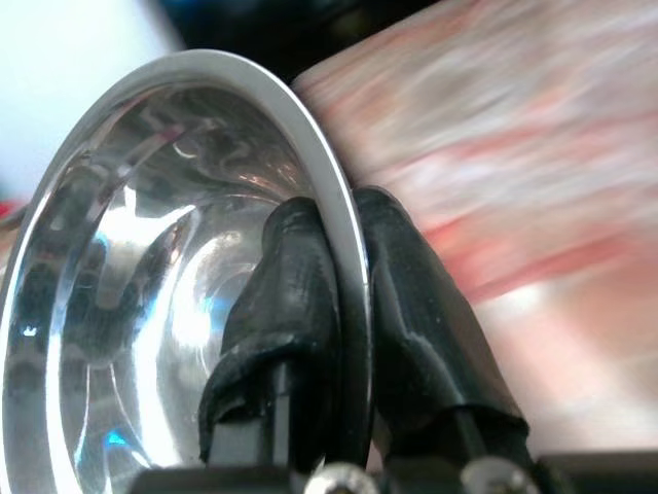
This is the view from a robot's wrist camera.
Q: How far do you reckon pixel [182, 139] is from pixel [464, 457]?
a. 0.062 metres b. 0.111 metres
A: b
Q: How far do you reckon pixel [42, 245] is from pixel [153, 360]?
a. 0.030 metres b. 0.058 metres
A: b
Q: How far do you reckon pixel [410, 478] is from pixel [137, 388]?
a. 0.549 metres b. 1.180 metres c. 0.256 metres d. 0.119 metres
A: d
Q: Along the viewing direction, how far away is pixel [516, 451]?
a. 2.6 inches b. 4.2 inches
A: a
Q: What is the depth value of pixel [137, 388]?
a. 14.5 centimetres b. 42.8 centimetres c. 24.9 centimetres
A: a
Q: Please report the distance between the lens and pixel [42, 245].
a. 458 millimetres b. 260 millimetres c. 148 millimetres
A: c
